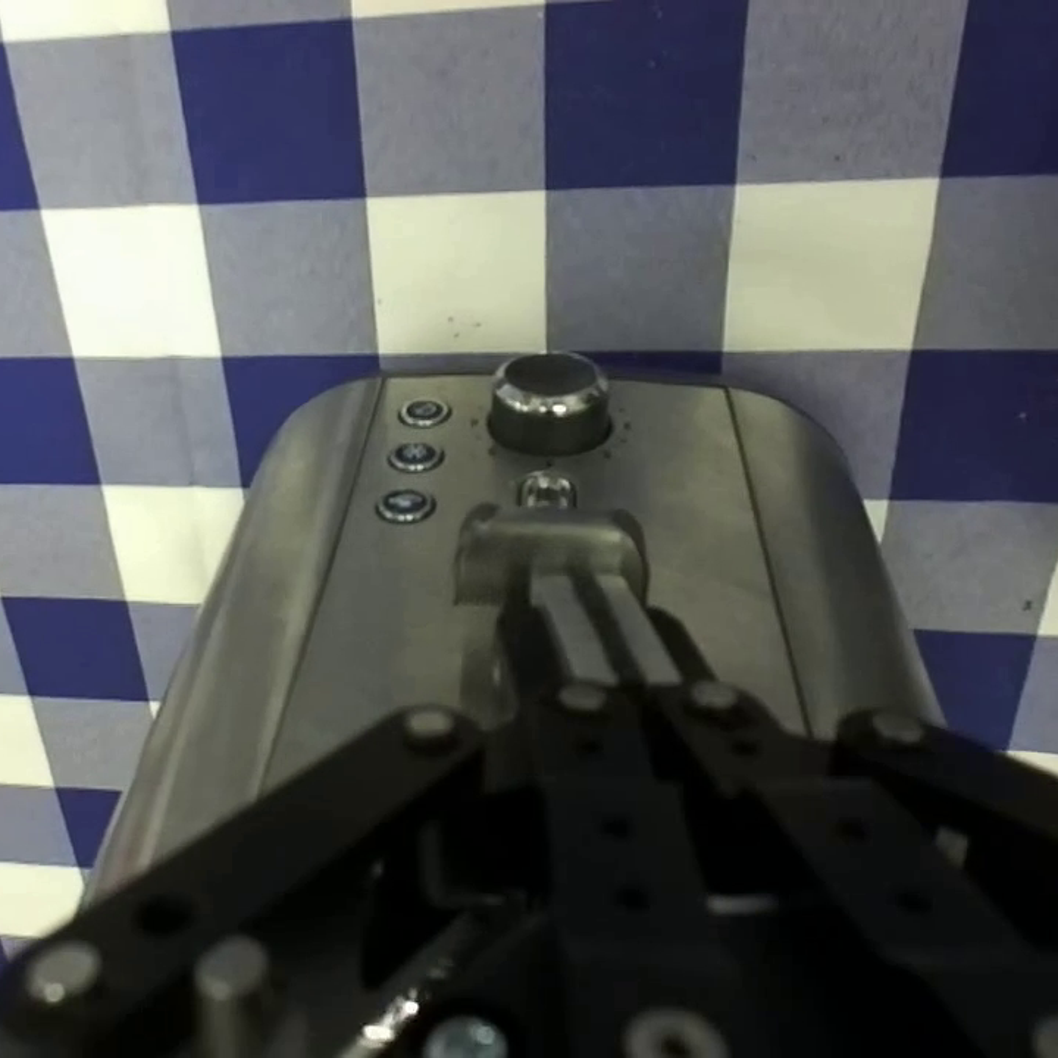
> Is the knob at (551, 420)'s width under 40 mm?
yes
